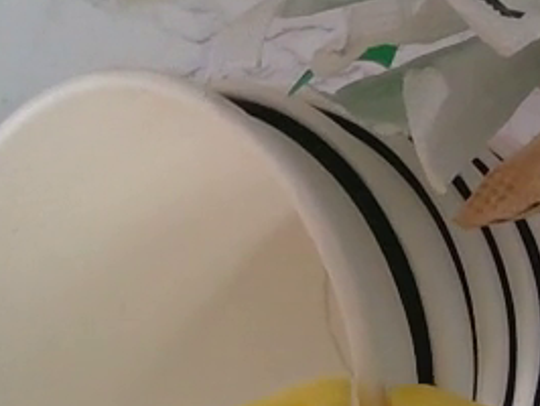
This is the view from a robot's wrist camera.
The range from the camera to the spot at pixel 520,325 is 13.5 cm.
The range from the camera to the spot at pixel 39,293 is 15.0 cm.
The range from the camera to the spot at pixel 372,187 is 11.0 cm.
The range from the camera to the spot at pixel 486,305 is 12.3 cm.
The range from the camera to the spot at pixel 86,279 is 15.5 cm.
The range from the camera to the spot at pixel 173,15 is 39.8 cm.
